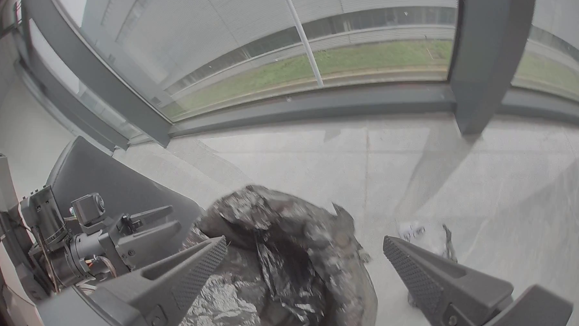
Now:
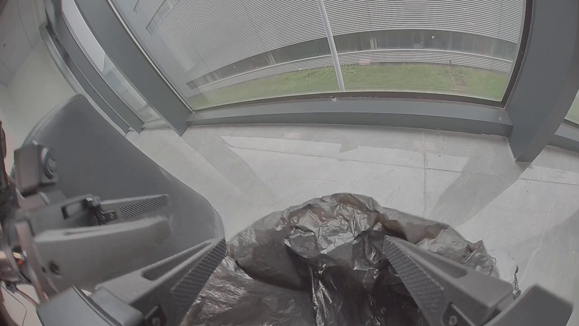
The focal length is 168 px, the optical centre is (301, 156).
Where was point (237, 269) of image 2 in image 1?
[203, 236]
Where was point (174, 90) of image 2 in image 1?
[152, 107]
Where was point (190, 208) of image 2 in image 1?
[181, 210]
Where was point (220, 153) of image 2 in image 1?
[202, 159]
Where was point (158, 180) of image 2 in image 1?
[153, 192]
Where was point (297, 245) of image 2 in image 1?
[230, 217]
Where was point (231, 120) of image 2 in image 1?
[207, 128]
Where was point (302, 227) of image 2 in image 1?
[231, 207]
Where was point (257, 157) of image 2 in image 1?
[232, 159]
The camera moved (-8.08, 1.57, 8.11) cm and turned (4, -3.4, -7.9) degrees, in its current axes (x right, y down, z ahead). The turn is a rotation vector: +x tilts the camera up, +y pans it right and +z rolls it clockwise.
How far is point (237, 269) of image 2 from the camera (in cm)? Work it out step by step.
Match in image 1: (203, 236)
Lens distortion: too large to triangulate
Estimated depth ≈ 10.2 cm
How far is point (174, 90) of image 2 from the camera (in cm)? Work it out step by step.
Match in image 1: (152, 107)
Lens distortion: too large to triangulate
Estimated depth ≈ 78.4 cm
